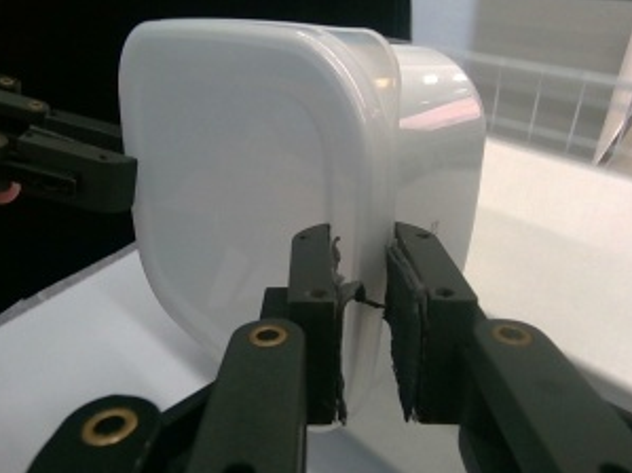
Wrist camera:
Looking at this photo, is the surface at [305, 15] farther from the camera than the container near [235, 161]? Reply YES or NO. YES.
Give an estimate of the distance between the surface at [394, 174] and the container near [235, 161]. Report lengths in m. 0.068
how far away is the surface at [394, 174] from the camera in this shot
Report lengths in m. 0.106
